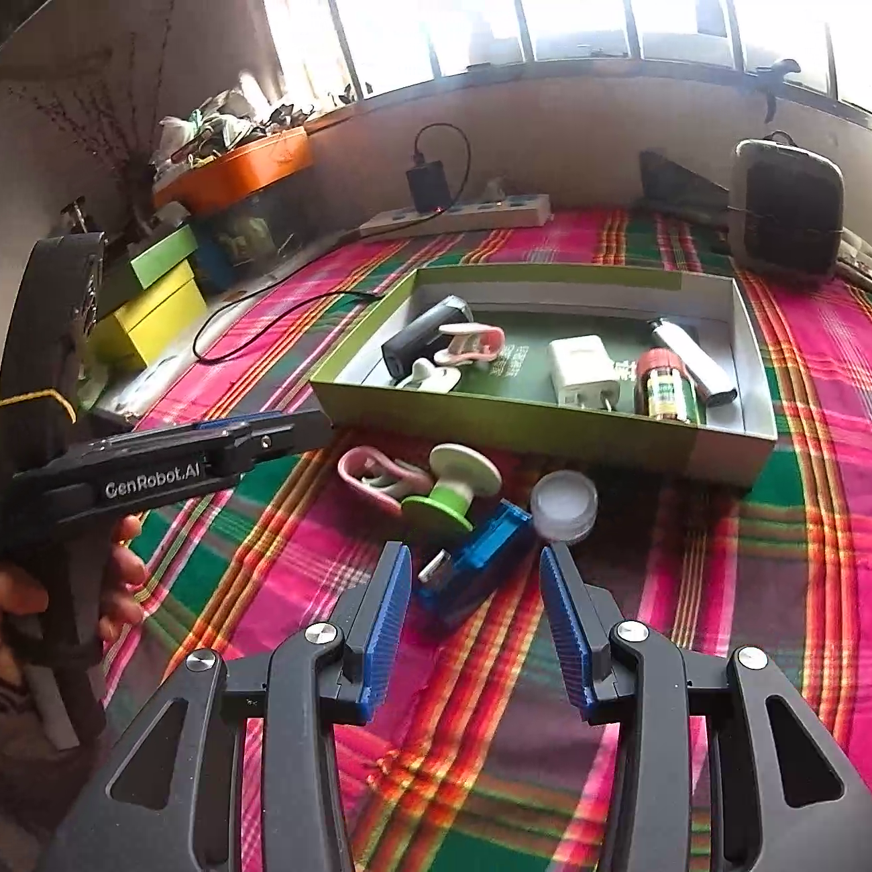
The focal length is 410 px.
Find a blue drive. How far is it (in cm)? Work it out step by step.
Location: (461, 576)
Edge pixels: (427, 611), (525, 511)
Apparent span = sqrt((525 - 427)^2 + (611 - 511)^2) = 140 px
Actual span ≈ 5.3 cm
Depth = focal length * actual span / apparent span = 410 * 5.3 / 140 = 15.5 cm
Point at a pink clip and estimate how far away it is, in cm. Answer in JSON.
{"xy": [382, 479], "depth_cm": 19.3}
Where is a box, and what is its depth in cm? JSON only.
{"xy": [509, 407], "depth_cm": 18.1}
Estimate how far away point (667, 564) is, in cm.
15.0
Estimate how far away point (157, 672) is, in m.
0.15
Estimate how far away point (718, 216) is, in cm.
37.0
